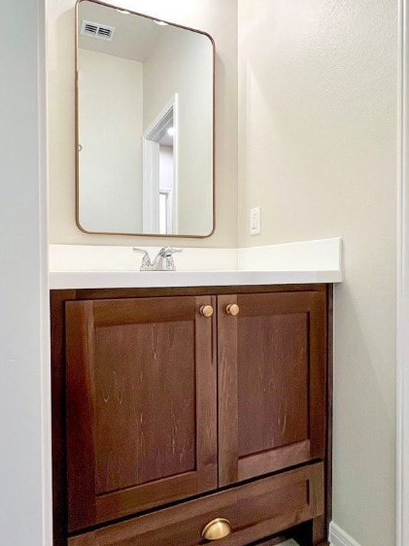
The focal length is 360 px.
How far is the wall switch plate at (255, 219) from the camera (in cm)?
156.2
